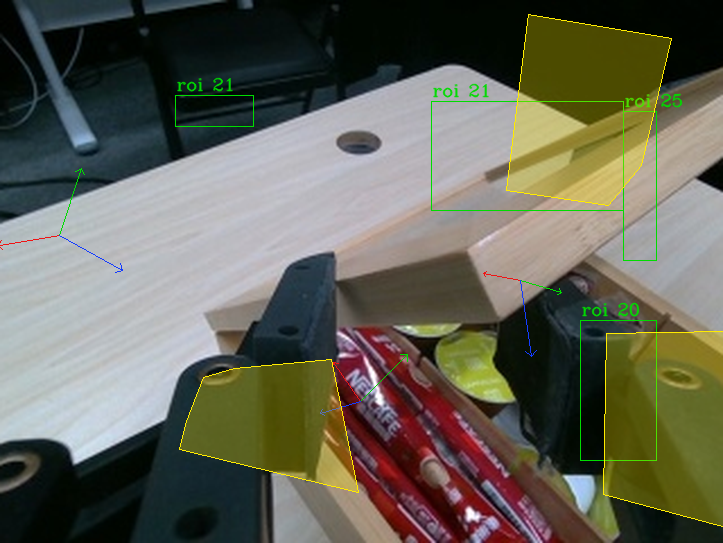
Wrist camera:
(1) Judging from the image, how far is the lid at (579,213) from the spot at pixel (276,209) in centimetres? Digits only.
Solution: 39.7
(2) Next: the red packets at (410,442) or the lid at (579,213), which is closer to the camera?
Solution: lid
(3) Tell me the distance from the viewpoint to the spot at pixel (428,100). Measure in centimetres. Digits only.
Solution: 61.9
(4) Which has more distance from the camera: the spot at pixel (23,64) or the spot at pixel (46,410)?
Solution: spot at pixel (23,64)
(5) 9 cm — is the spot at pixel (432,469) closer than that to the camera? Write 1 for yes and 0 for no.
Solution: 0
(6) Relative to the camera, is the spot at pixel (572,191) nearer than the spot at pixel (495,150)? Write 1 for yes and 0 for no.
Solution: 1
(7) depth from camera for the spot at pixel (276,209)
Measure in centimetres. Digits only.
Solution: 46.2
